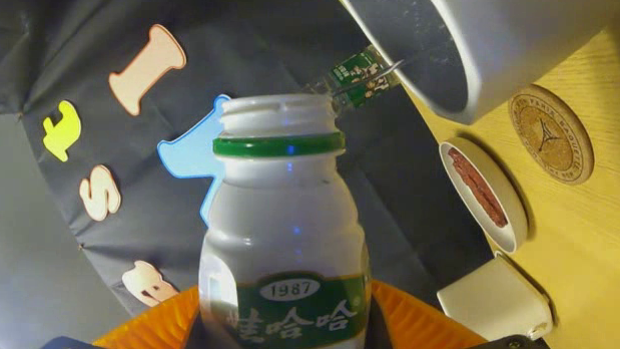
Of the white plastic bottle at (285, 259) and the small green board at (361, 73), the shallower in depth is the white plastic bottle.
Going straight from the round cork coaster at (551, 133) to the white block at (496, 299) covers 0.364 metres.
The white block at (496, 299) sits 0.404 metres from the camera.
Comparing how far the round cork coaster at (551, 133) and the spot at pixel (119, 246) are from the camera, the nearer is the round cork coaster at (551, 133).
